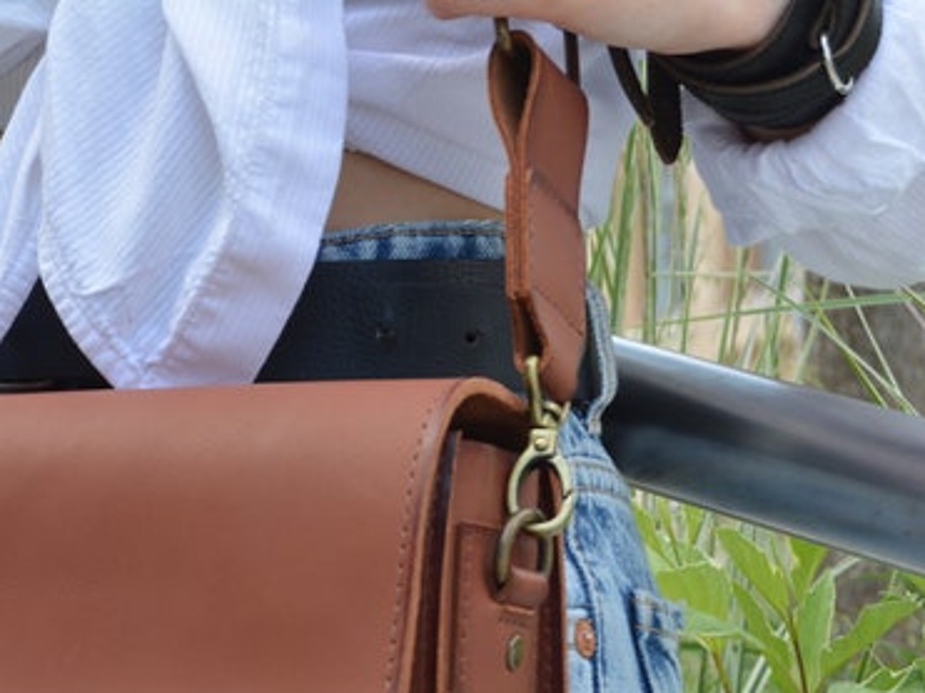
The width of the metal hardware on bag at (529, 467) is 0.8 inches.
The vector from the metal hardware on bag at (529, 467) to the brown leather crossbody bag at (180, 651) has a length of 4.5 inches.
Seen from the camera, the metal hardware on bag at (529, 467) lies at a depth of 41.3 inches.
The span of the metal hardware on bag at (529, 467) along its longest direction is 2.6 inches.
